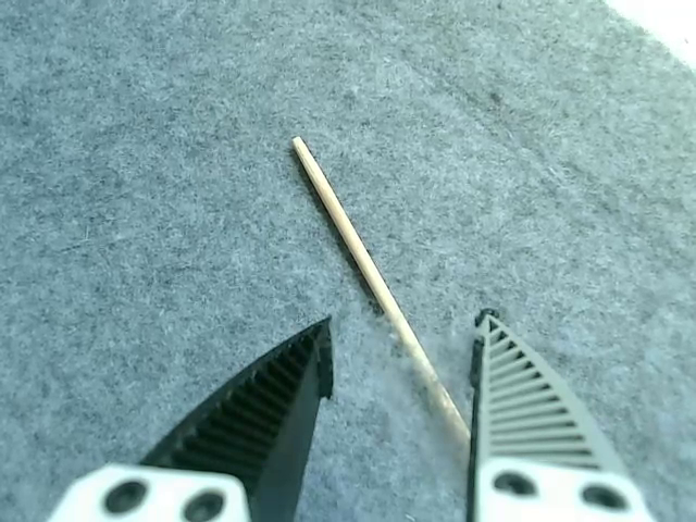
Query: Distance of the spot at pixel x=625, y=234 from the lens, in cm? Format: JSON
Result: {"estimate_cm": 19.6}
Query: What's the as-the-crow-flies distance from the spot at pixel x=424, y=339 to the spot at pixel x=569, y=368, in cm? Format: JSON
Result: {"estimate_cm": 5.3}
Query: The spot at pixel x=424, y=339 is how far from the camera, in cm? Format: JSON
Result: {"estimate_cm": 18.3}
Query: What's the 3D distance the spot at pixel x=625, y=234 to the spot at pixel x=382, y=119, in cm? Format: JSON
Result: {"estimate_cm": 10.9}
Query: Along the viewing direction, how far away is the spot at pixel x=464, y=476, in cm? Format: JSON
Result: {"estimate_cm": 17.0}
